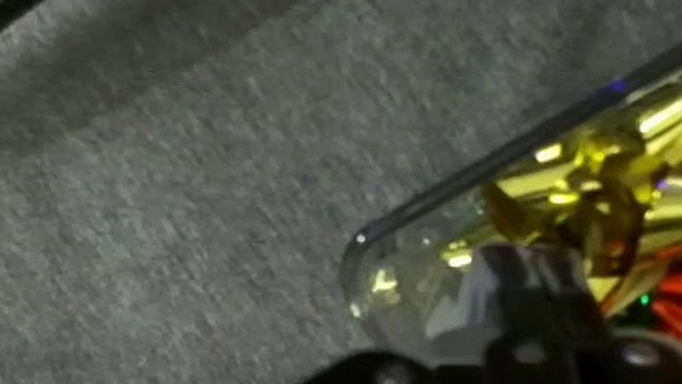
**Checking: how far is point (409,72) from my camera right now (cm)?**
23.0 centimetres

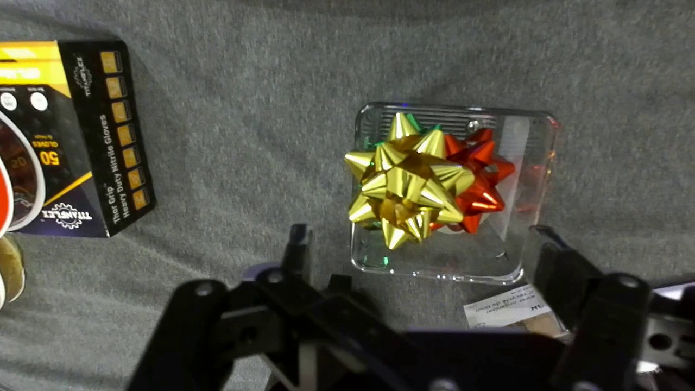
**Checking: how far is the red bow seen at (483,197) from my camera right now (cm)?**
22.7 centimetres

